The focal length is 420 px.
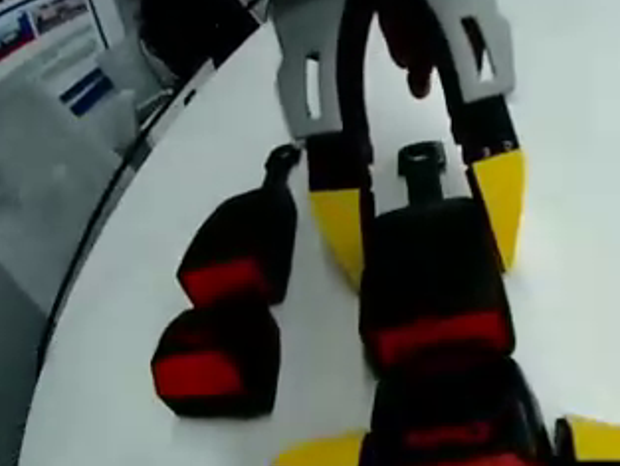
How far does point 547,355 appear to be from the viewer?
125 mm

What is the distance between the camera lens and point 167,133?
0.491 metres

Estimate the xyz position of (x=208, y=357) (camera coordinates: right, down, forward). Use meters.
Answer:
(-0.040, 0.045, 0.151)

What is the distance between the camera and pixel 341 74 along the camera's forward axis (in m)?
0.159

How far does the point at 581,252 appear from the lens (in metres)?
0.149

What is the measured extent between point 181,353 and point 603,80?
0.331 meters

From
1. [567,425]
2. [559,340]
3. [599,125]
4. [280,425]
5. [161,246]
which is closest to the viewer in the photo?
[567,425]

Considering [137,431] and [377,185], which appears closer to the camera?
[137,431]

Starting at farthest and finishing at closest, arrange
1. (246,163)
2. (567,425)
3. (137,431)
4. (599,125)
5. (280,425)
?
(246,163), (599,125), (137,431), (280,425), (567,425)

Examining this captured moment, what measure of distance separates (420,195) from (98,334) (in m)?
0.221

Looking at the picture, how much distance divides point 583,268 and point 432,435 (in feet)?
0.331

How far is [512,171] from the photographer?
5.57 inches

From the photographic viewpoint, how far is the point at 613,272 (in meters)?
0.135

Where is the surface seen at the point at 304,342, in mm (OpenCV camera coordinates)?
(-4, 46, 176)

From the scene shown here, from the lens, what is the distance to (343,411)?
14.5 cm

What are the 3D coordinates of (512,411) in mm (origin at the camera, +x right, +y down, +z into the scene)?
(51, 48, 94)

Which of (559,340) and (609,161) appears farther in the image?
(609,161)

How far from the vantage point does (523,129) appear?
232 millimetres

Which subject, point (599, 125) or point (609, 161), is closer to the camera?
point (609, 161)

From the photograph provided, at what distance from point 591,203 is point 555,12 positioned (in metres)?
0.390

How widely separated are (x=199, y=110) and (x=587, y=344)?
50.4cm

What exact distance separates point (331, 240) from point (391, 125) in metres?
0.152

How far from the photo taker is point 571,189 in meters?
0.178
